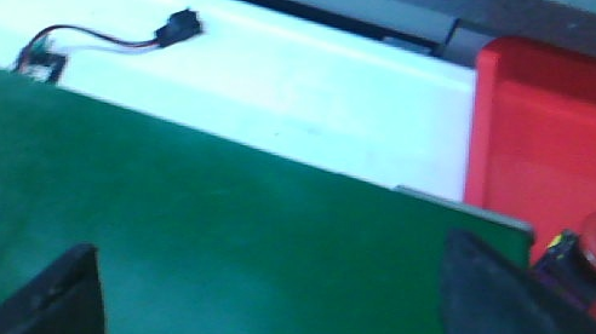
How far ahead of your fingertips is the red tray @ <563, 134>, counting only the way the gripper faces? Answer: 32.1 centimeters
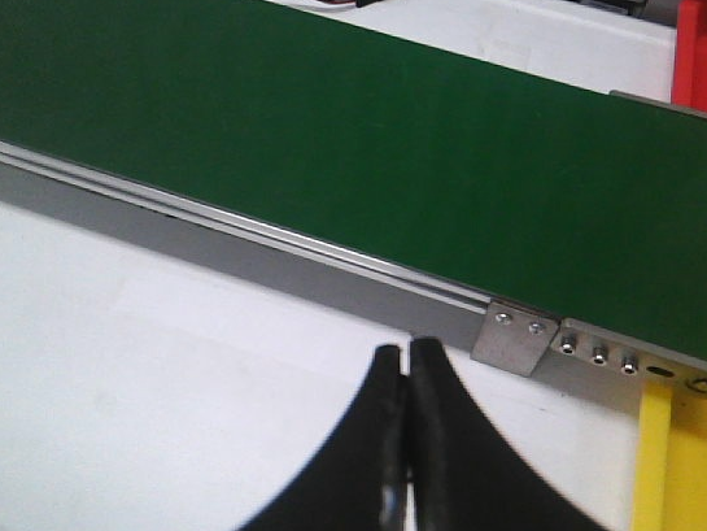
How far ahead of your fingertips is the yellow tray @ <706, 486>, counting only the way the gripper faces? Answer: 15.6 centimeters
